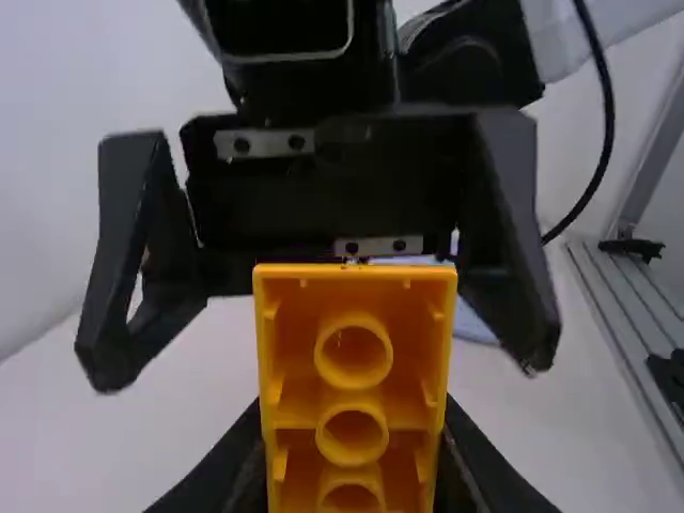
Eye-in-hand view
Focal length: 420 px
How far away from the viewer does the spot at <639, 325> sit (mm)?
584 mm

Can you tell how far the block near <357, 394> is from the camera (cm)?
7.2 cm

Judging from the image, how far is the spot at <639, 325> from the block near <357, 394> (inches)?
25.9 in

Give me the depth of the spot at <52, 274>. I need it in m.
0.484 m

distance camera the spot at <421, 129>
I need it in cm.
13.8 cm

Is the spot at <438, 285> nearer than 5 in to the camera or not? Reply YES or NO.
YES

